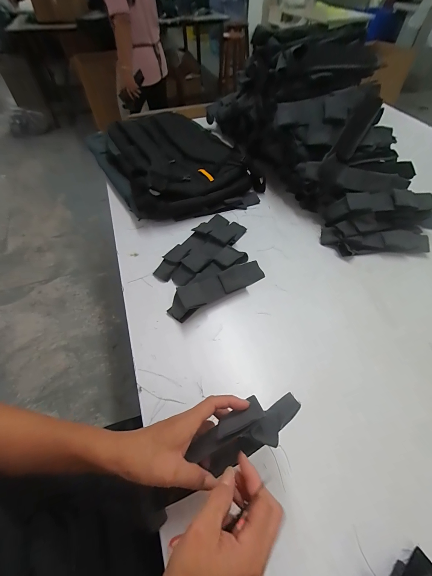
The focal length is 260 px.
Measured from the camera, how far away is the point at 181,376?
427mm

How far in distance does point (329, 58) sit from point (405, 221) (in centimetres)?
40.1

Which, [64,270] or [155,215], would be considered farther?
[64,270]

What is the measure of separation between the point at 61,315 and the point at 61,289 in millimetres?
263

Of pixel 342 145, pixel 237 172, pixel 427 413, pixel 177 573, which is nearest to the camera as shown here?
pixel 177 573

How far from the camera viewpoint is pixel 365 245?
57.6 cm

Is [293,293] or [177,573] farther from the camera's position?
[293,293]

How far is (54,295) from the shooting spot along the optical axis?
1.695 meters

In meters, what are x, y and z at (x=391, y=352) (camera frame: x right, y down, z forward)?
(0.322, 0.119, 0.476)

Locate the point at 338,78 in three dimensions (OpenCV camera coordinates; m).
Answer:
(0.267, -0.457, 0.564)

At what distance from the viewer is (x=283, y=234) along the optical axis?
64.0cm

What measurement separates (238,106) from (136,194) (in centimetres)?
39.7

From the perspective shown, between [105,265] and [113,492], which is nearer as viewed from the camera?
[113,492]

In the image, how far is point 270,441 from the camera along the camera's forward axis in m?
0.263

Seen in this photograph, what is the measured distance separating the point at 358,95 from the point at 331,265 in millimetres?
389

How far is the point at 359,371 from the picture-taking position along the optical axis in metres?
0.475

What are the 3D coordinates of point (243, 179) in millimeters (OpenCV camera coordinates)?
(75, -294, 702)

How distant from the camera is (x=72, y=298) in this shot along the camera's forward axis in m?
1.579

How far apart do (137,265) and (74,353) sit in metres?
1.007

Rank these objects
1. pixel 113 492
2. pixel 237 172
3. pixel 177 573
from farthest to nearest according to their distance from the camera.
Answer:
pixel 237 172 → pixel 113 492 → pixel 177 573

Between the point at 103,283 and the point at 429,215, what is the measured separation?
159.7cm

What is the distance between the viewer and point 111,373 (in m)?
1.249

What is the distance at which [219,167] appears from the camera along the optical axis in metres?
0.693
